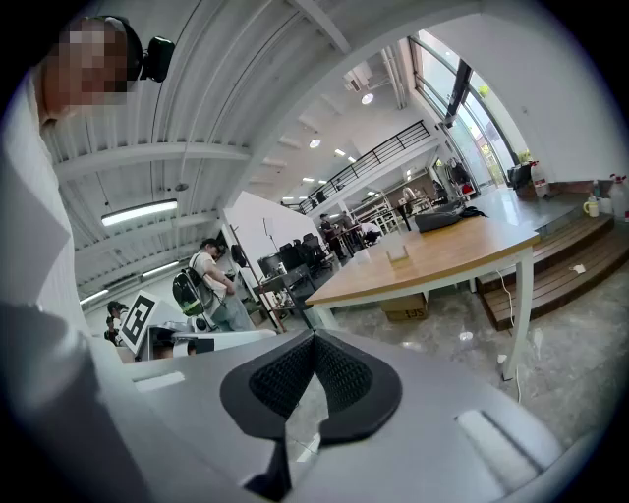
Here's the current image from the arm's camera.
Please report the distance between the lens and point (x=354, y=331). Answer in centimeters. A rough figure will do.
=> 142cm or so.
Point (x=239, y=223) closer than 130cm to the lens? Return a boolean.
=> false
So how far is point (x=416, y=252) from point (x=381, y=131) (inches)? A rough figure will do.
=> Close to 251in.
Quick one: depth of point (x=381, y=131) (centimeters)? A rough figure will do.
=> I'd estimate 448cm.
